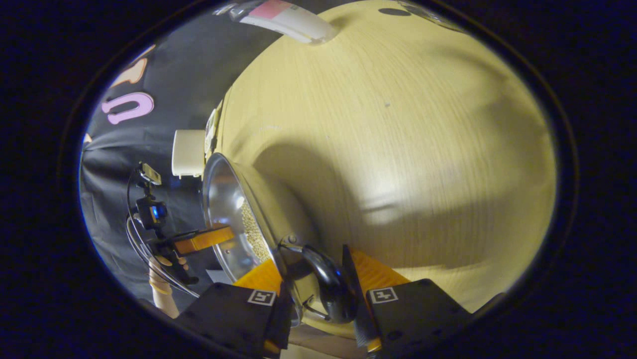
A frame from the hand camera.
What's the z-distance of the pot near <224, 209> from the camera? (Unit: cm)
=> About 25.7 centimeters from the camera.
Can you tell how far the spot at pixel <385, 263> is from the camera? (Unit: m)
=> 0.127 meters, roughly.
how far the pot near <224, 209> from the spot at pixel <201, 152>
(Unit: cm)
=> I get 54.9 centimeters.
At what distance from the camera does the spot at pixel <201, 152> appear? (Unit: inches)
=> It's roughly 23.2 inches from the lens.
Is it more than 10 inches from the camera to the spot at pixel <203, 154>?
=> Yes
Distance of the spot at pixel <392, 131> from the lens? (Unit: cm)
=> That's 11.9 centimeters.
